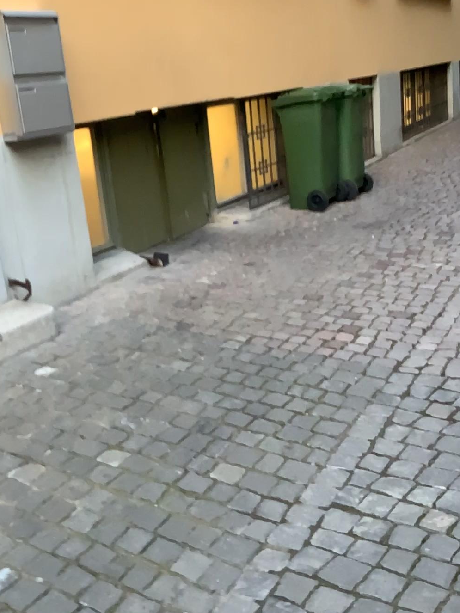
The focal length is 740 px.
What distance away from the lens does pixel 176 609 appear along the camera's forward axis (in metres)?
1.99

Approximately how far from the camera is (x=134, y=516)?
93.8 inches

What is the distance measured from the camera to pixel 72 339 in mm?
3851

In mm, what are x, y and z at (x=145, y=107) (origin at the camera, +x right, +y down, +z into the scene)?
(-567, -1332, 4841)

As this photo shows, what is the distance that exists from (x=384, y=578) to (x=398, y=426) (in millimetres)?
885

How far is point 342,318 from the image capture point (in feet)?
13.1

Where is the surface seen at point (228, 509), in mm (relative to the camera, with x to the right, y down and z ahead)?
(-7, 641, 2397)

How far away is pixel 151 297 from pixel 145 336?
63 cm

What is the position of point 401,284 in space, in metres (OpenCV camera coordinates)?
(1.03, -0.14, 4.47)

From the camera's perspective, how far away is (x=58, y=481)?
2.59 m

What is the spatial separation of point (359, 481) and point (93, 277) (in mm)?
2820

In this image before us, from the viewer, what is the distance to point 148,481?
2572mm

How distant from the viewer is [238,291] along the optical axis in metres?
4.52

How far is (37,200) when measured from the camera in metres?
4.18

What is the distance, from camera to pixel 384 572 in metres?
2.05

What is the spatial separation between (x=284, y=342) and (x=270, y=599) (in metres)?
1.82

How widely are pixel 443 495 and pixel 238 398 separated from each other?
3.34ft
